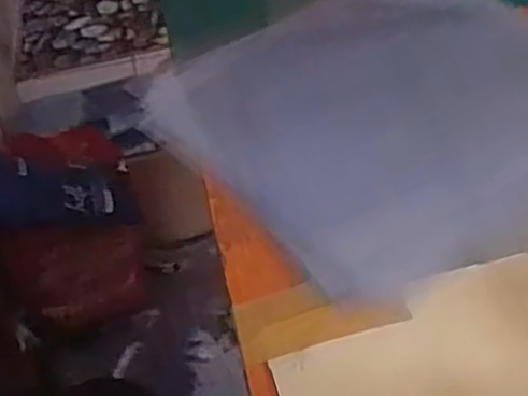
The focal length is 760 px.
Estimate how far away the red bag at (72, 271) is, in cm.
123.8
